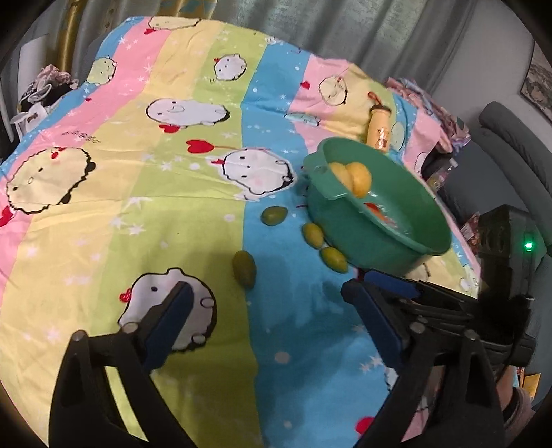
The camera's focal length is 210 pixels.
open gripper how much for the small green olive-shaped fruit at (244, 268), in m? Around 0.019m across.
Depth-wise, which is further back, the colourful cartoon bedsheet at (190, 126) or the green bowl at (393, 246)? The colourful cartoon bedsheet, it's more distant.
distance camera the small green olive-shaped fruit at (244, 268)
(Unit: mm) 161mm, roughly.
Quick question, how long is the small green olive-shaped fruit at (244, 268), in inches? About 1.2in.
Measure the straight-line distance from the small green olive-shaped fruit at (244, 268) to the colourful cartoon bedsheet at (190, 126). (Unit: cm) It comes to 26.3cm.
